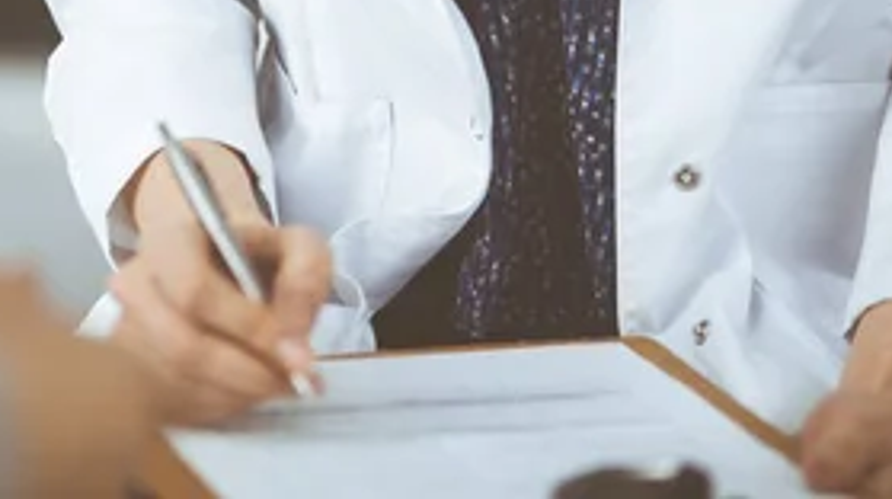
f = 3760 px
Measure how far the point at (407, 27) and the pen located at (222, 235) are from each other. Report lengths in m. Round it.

0.2 metres

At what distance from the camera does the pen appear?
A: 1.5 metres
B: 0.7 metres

A: 1.5 metres

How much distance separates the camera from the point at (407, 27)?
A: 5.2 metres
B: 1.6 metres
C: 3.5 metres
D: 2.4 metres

B: 1.6 metres

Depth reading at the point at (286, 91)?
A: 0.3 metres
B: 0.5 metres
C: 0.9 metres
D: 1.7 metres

D: 1.7 metres

